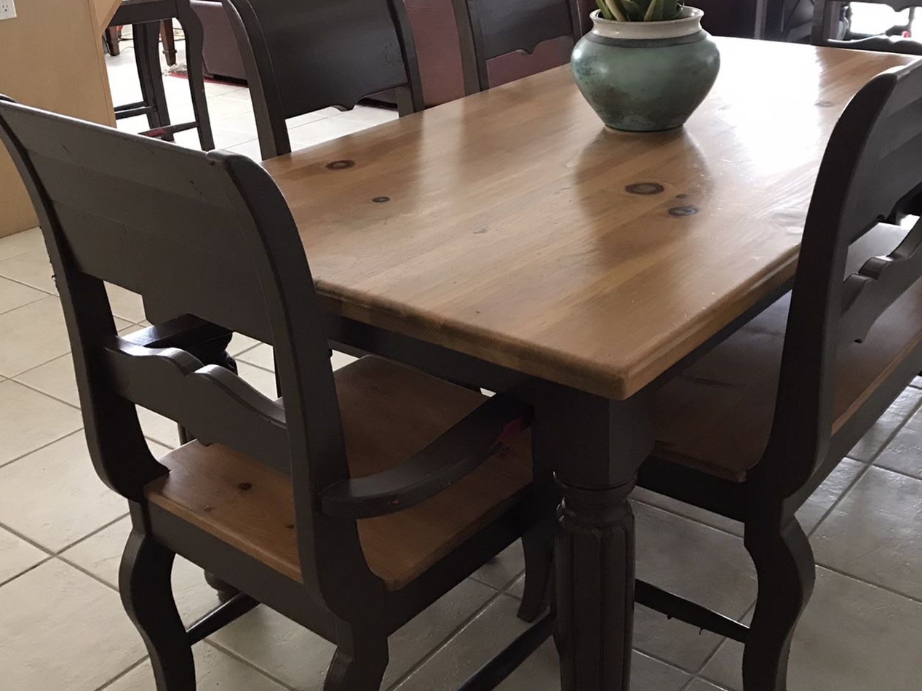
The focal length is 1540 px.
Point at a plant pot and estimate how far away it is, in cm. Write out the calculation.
Position in the image: (645, 70)
Edge pixels: (575, 78), (719, 62)
Size in pixels = sqrt((719 - 575)^2 + (78 - 62)^2) = 145 px
Physical size ≈ 25.0 cm
Depth = focal length * physical size / size in pixels = 1540 * 25.0 / 145 = 265.5 cm
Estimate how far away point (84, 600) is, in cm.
286.0
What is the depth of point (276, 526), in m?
2.22
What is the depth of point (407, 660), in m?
2.69
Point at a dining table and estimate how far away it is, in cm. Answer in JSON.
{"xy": [573, 284], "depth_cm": 213.0}
